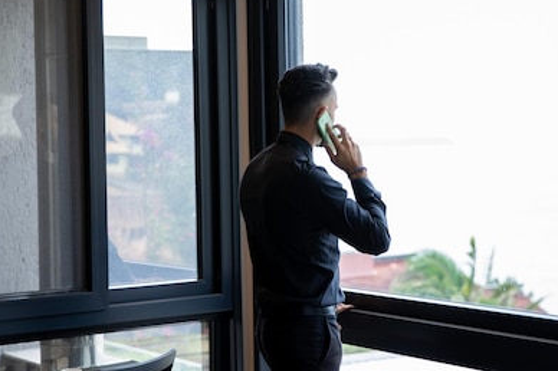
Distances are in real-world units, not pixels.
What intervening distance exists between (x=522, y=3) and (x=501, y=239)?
29.9 inches

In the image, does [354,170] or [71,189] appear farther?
[71,189]

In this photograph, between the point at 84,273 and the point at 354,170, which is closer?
the point at 354,170

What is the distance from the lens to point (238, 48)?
4648mm

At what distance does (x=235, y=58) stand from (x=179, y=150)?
45 centimetres

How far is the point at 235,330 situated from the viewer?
4.66 metres

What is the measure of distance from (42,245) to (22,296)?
8.3 inches

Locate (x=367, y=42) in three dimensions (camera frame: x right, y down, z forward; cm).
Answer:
(33, -53, 415)

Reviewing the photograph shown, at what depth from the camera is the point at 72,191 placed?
14.2 ft

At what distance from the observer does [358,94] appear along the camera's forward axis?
421 cm

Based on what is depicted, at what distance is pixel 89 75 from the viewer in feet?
14.1

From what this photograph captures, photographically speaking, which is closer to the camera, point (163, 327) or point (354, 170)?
point (354, 170)

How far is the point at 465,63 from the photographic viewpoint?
3725mm

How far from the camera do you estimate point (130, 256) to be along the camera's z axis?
14.7ft

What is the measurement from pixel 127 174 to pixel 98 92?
366mm

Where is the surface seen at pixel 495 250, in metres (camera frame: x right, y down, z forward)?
(0.70, 0.21, 3.63)

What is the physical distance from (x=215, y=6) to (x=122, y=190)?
0.85 meters

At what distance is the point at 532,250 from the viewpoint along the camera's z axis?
3.50 m

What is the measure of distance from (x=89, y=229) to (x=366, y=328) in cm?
112

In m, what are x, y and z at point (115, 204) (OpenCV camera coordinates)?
(-0.65, 0.08, 4.45)

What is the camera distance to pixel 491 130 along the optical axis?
3.63 meters
